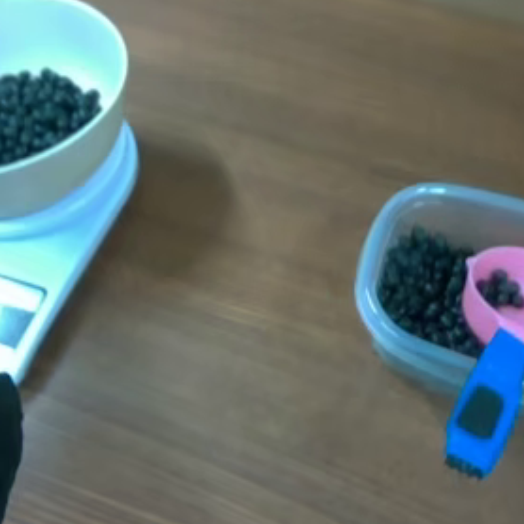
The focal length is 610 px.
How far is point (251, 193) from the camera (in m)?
0.453
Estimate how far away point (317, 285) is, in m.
0.409
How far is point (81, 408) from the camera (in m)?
0.349
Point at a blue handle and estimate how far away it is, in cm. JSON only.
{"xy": [483, 417], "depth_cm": 27.0}
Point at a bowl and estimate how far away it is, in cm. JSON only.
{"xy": [0, 31], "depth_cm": 42.5}
